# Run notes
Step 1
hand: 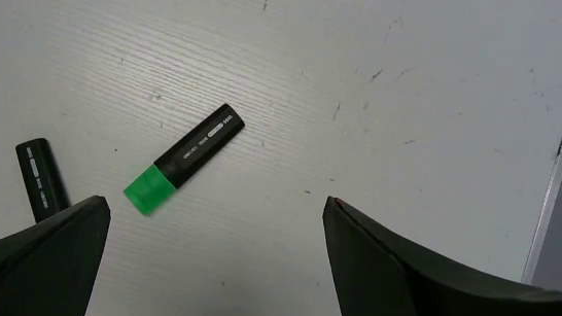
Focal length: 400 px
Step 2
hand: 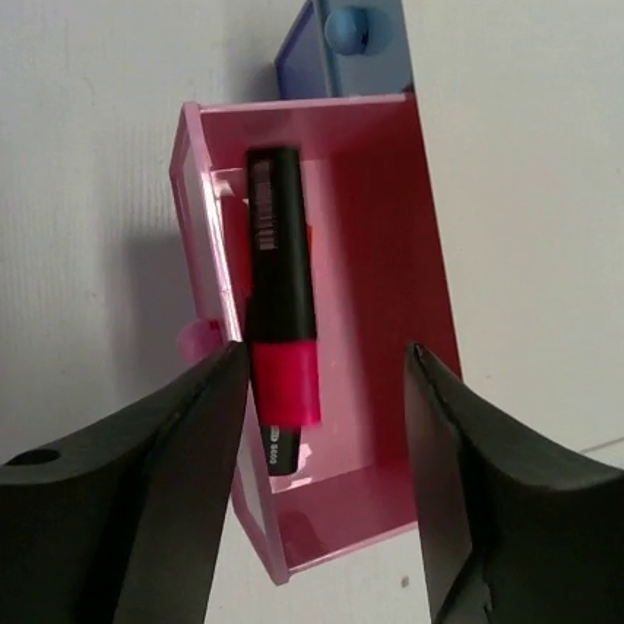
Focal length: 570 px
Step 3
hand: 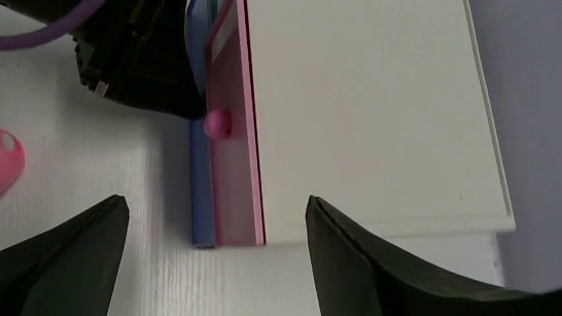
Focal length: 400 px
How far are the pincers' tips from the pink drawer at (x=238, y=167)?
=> roughly 77 mm
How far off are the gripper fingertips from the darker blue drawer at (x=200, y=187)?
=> I'd put it at 173 mm.
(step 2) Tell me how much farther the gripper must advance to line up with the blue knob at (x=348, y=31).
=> Estimated 145 mm.
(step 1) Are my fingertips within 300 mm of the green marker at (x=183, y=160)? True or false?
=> true
